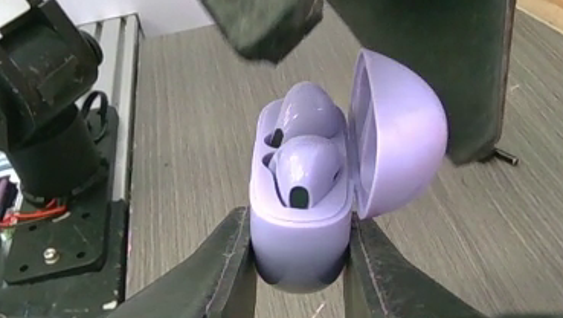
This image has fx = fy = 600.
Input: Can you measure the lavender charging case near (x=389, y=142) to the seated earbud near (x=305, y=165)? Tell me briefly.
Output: Best guess: 0.7 inches.
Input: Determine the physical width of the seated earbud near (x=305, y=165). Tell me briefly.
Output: That'd be about 0.6 inches.
